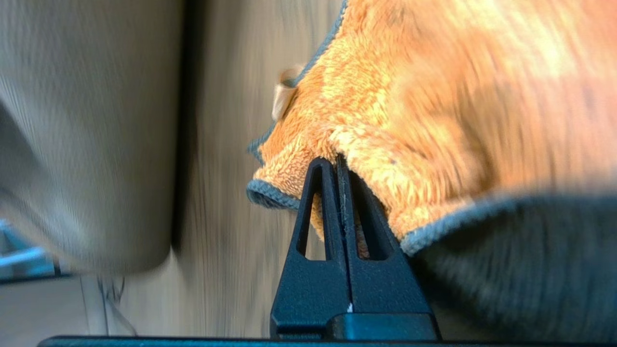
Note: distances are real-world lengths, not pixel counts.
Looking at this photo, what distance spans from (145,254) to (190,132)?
160 mm

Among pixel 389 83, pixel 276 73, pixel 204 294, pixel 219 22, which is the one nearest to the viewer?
pixel 389 83

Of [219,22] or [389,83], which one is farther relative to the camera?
[219,22]

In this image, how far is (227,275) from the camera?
29.1 cm

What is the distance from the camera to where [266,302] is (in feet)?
0.806

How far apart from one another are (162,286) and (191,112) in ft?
1.092

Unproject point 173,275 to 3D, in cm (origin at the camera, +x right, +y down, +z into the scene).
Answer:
(-19.3, 13.8, 43.9)

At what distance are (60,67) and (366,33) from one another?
204 millimetres

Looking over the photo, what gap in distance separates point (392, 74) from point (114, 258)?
343mm

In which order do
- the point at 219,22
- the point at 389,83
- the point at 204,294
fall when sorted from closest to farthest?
the point at 389,83, the point at 219,22, the point at 204,294

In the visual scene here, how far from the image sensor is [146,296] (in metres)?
0.601

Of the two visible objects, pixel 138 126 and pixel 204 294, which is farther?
pixel 204 294

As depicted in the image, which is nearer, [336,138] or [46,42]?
[336,138]

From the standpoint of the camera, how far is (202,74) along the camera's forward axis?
10.47 inches

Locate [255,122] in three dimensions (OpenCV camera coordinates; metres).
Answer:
(-0.039, -0.039, 0.218)

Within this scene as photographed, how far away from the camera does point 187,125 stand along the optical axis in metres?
0.309

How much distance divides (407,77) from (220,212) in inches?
8.48

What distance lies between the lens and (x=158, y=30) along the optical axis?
0.227 meters

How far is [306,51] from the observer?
167mm

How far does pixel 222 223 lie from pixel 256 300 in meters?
0.075

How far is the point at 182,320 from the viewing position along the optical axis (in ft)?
1.423

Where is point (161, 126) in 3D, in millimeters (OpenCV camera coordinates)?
(-132, -46, 275)

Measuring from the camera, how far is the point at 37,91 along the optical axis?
0.693ft
